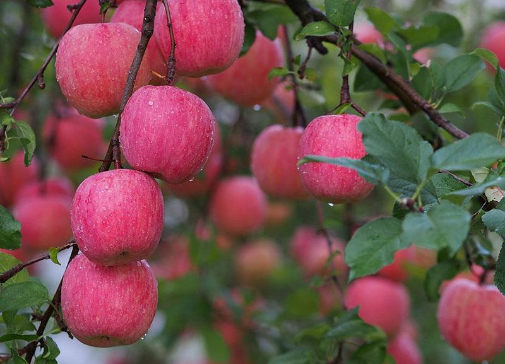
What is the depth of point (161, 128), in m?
1.425
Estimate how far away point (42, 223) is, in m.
1.971
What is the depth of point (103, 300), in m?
1.434
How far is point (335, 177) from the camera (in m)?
1.485
